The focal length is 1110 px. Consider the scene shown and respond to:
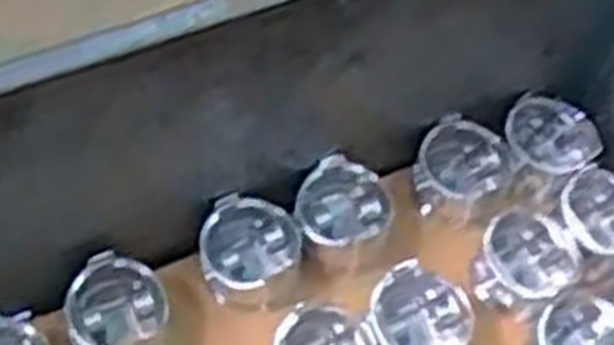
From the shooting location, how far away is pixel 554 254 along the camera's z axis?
33.25 inches

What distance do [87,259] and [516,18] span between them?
0.352 meters

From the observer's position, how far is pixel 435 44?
776 millimetres

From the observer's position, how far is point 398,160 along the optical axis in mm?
904

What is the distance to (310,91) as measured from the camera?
755 mm

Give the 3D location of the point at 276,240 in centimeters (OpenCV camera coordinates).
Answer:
(-2.3, 5.1, 83.9)

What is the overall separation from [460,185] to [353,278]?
0.125 m

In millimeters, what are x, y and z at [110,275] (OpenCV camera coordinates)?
(-144, 75, 804)

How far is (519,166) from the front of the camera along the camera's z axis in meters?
0.903

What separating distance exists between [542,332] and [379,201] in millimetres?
153

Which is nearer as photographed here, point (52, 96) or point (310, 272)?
point (52, 96)

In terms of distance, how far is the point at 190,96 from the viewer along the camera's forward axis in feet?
2.256

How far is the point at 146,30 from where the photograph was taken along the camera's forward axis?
2.063 ft

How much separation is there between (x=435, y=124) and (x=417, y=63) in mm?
101

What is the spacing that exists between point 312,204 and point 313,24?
216 millimetres

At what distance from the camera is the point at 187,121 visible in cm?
71.0

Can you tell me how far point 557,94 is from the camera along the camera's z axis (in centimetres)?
91.1

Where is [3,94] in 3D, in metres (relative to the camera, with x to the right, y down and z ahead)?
(-0.169, -0.043, 0.608)

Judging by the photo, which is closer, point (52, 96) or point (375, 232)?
point (52, 96)

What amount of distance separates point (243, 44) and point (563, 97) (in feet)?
1.150
